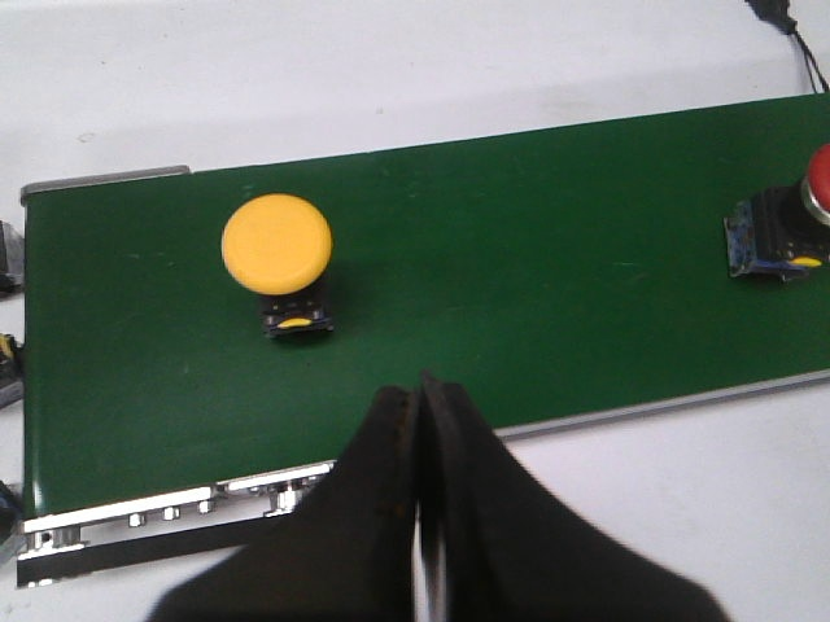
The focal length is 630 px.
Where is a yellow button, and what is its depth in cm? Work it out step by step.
Pixel: (278, 236)
Edges: (222, 244), (331, 244)
Span in the image = 331 - 222 = 109 px
True span: about 3.9 cm
Depth = focal length * true span / span in the image = 630 * 3.9 / 109 = 22.5 cm
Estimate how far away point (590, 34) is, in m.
0.447
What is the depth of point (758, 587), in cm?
33.4
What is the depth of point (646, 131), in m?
0.339
